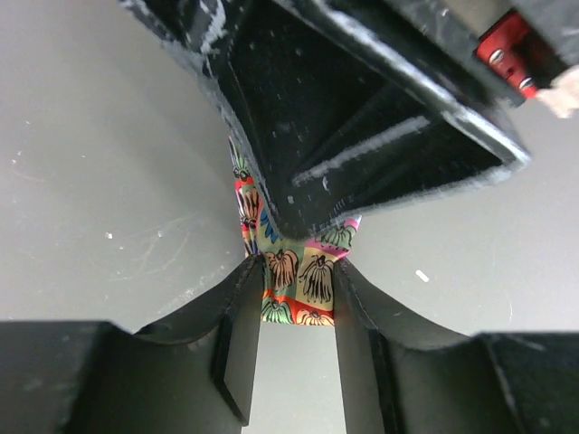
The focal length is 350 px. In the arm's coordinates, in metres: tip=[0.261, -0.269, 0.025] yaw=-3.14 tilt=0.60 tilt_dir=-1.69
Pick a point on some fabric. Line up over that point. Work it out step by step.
Fabric: at (298, 294)
Spot straight below the gripper: (296, 262)
Gap right in the image ≈ 0.000 m
Gap up in the image ≈ -0.006 m
Image right, in the arm's axes = (cos(yaw), sin(yaw)) = (cos(-3.14), sin(-3.14)) = (-1.000, -0.002)
Image up, in the arm's axes = (-sin(yaw), cos(yaw)) = (0.002, -1.000)
Move = gap right × image right + gap up × image up = 0.000 × (-1.000, -0.002) + (-0.006) × (0.002, -1.000) = (0.000, 0.006) m
Target = tip + move = (0.261, -0.269) + (0.000, 0.006) = (0.261, -0.263) m
Distance to move = √(0.000² + 0.006²) = 0.006 m
Lined up before moving (within 0.02 m)? 0.006 < 0.02, so yes
